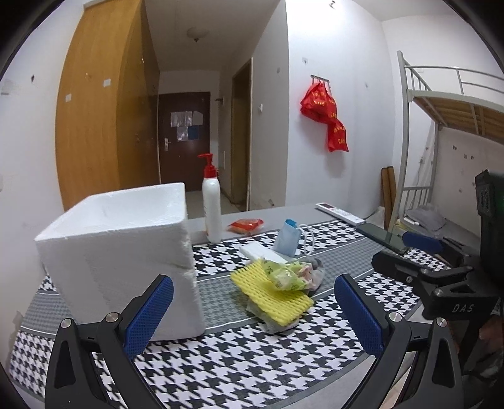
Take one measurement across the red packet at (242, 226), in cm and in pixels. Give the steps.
Real span ≈ 8.6 cm
Edges: (228, 227), (261, 226)
Apparent span = √((261 − 228)² + (227 − 226)²) = 33 px
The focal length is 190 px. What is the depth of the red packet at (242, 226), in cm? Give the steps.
Depth = focal length × real span / apparent span = 190 × 8.6 / 33 = 49.5 cm
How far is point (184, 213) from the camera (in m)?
0.166
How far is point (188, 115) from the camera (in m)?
3.234
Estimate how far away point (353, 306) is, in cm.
8.2
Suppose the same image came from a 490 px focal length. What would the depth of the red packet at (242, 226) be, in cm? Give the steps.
Depth = focal length × real span / apparent span = 490 × 8.6 / 33 = 127.7 cm
